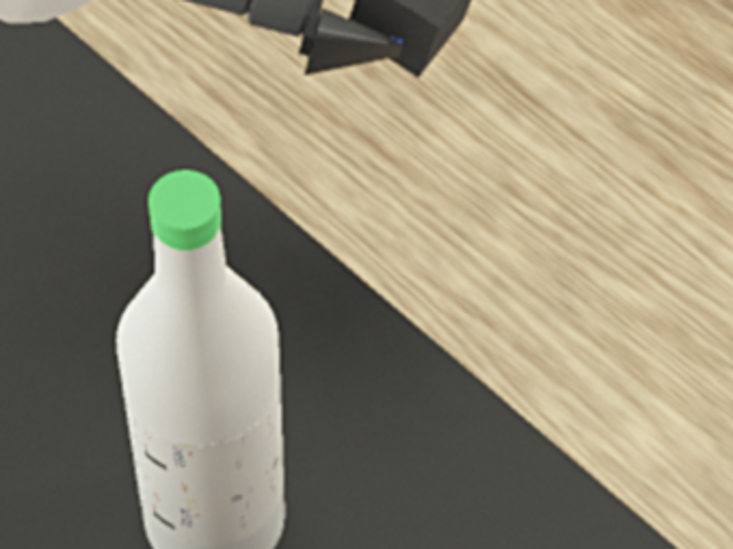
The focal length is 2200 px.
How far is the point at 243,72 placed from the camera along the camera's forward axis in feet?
6.956

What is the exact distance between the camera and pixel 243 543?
1147 millimetres

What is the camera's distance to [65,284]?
4.175 feet

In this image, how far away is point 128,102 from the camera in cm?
134.5
